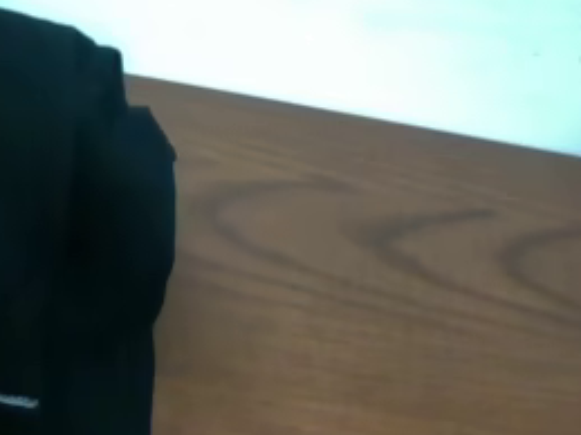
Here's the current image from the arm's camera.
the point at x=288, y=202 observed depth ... 18.4 inches.
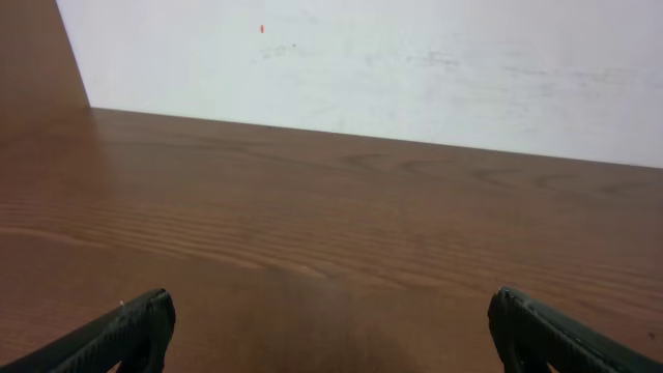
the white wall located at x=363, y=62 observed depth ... 21.7 inches.
